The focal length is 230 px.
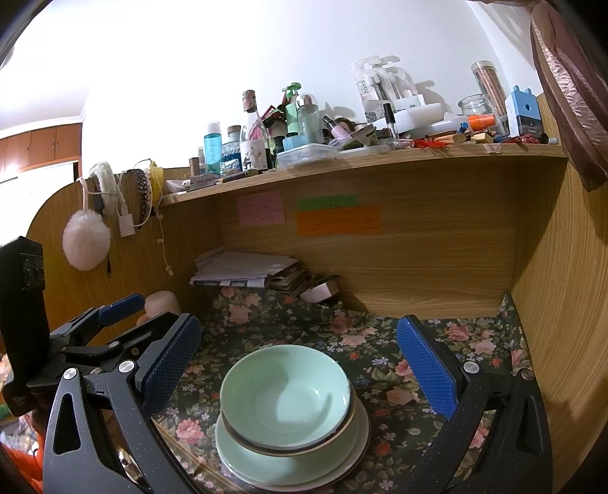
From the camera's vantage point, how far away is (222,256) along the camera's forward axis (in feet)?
2.108

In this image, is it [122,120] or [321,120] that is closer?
[321,120]

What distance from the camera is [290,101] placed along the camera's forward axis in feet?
1.389

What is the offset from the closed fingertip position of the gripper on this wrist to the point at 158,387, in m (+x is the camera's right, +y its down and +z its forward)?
(-0.050, 0.011, -0.068)

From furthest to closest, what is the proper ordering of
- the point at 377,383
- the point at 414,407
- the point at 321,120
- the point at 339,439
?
the point at 321,120, the point at 377,383, the point at 414,407, the point at 339,439

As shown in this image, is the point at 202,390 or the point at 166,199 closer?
the point at 202,390

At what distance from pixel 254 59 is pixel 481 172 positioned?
641 mm

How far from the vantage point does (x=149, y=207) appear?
1.419 ft

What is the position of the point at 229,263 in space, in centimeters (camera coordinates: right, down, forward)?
(-17.3, 3.0, 58.1)

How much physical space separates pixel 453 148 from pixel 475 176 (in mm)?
232

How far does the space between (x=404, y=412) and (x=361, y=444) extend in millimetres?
86

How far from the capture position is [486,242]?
1.218ft

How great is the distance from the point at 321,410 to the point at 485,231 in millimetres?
446

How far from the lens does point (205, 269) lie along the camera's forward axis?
0.568 m

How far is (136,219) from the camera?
1.407 ft

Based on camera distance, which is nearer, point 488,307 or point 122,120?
point 488,307

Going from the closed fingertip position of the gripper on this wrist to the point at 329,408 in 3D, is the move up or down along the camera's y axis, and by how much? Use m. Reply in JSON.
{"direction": "down", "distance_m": 0.148}

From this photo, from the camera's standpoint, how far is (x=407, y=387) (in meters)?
0.295

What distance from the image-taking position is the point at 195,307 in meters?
0.583

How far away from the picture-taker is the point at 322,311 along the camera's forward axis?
0.491 m

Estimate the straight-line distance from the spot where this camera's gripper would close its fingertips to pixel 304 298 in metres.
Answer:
0.403

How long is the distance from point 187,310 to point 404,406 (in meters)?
0.538

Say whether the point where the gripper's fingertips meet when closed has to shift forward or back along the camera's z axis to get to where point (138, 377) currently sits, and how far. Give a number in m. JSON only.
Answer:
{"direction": "back", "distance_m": 0.073}

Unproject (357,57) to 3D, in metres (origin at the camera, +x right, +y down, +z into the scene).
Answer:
(0.137, -0.444, 0.390)

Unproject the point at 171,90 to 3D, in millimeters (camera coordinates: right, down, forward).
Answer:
(-502, -638, 668)

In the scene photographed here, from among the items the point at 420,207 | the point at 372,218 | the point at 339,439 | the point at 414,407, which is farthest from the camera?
the point at 372,218

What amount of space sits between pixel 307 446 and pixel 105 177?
0.536 metres
